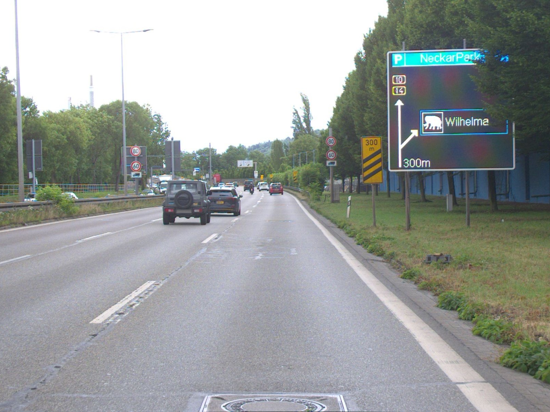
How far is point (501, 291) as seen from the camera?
15406 millimetres

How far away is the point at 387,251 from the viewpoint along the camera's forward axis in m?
26.2

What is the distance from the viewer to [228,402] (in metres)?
8.37

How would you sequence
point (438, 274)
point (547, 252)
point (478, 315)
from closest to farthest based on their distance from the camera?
point (478, 315) < point (438, 274) < point (547, 252)

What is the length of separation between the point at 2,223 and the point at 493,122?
52.3 feet

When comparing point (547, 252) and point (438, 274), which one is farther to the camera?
point (547, 252)

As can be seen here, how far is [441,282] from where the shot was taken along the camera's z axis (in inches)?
691

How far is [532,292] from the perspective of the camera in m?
14.7

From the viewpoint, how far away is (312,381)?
918 centimetres

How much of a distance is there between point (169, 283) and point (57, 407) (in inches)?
393

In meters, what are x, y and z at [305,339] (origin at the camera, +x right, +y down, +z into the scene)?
(0.30, 1.30, 11.58)

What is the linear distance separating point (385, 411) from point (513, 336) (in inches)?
155

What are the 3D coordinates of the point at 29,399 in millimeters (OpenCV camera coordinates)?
(-1698, 1335, 8191)

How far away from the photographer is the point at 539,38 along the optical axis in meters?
27.5

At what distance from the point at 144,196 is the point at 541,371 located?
6828 centimetres

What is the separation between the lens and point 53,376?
931 cm

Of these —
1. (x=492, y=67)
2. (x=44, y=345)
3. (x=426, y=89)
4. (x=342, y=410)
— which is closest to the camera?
(x=342, y=410)

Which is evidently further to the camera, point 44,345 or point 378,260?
point 378,260

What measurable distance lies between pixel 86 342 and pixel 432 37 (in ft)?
103

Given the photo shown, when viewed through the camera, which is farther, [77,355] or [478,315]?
[478,315]

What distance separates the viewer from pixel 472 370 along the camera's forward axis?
974 centimetres

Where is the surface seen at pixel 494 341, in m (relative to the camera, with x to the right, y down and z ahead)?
(2.19, 1.34, 11.70)

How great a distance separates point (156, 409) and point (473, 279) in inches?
396
